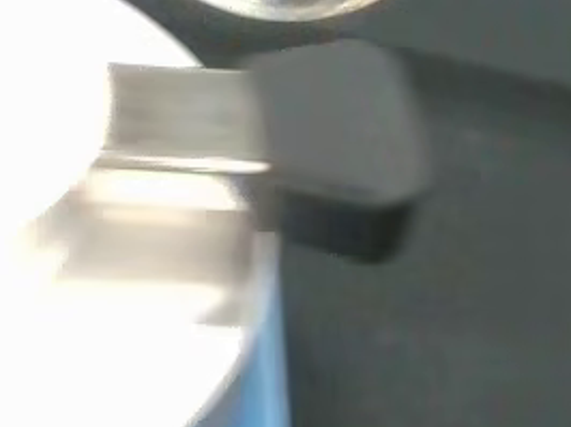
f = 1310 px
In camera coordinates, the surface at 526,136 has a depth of 41.8 centimetres.
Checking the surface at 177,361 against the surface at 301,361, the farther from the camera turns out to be the surface at 301,361.
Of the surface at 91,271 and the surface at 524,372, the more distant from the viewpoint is the surface at 524,372.
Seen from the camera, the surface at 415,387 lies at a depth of 34.5 centimetres.
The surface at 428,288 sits 36.8 centimetres from the camera.
